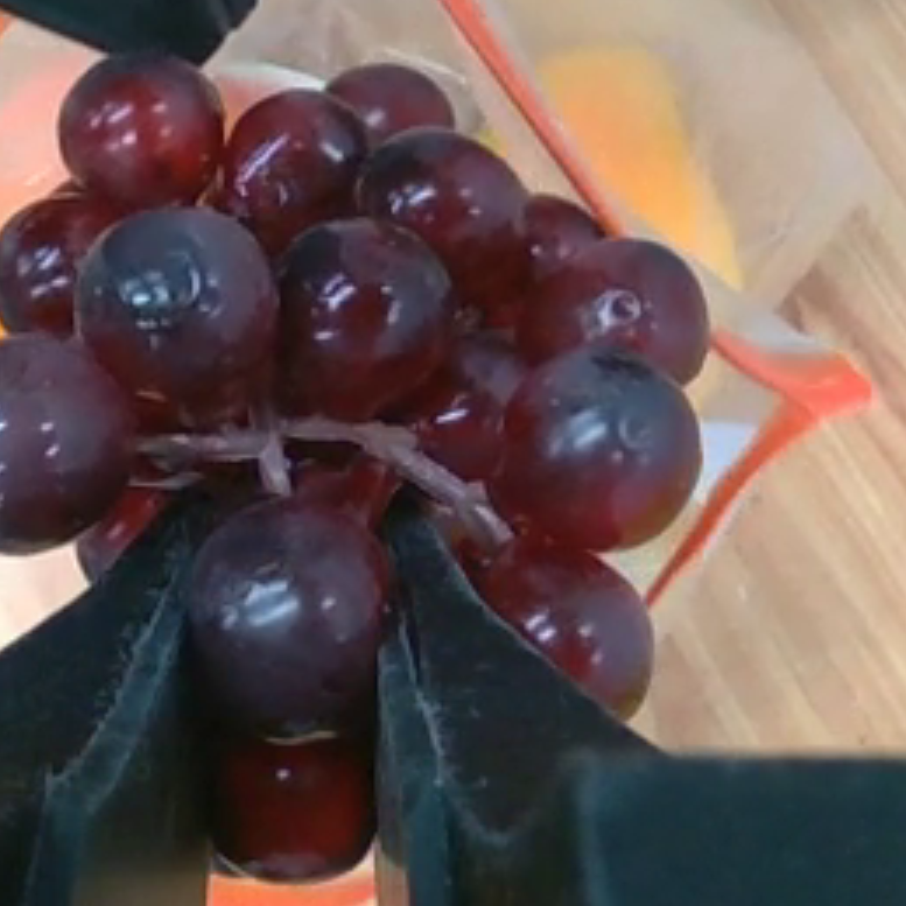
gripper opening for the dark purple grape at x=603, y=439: 1.7 centimetres
